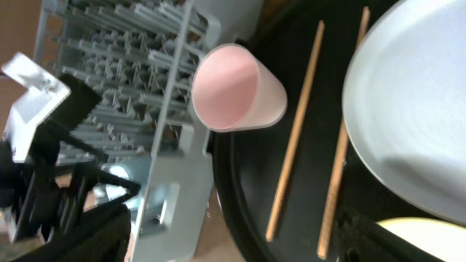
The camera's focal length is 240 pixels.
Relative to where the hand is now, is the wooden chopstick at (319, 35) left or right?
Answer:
For the wooden chopstick at (319, 35), it's right.
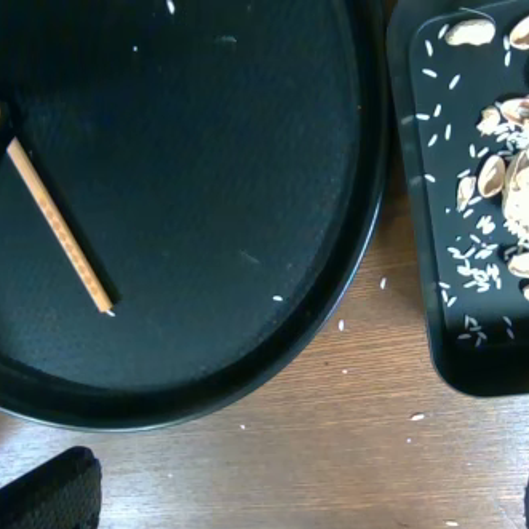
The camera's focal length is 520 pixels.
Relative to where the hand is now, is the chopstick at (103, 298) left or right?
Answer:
For the chopstick at (103, 298), it's left.
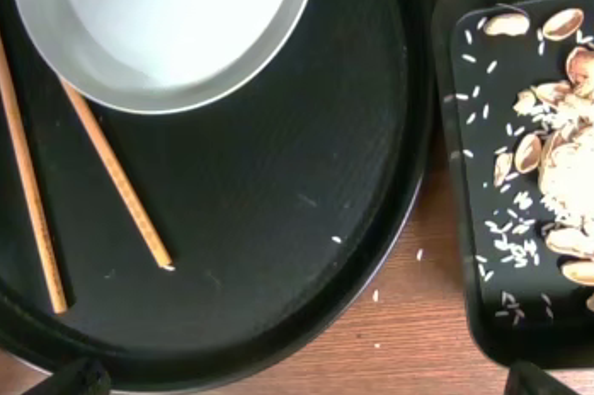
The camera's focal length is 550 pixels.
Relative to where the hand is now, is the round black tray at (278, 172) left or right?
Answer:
For the round black tray at (278, 172), it's left.
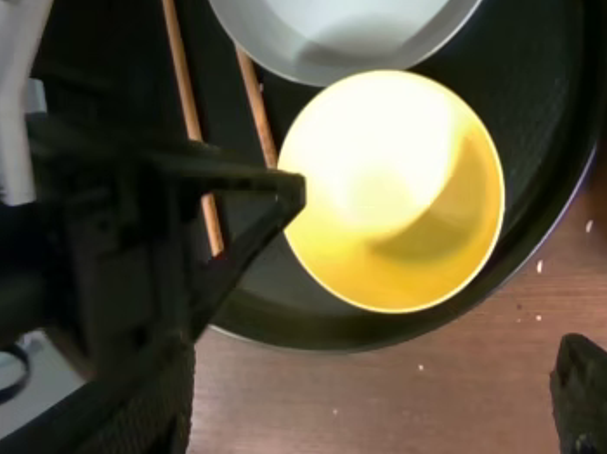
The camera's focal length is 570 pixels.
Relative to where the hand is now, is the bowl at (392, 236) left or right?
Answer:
For the bowl at (392, 236), it's right.
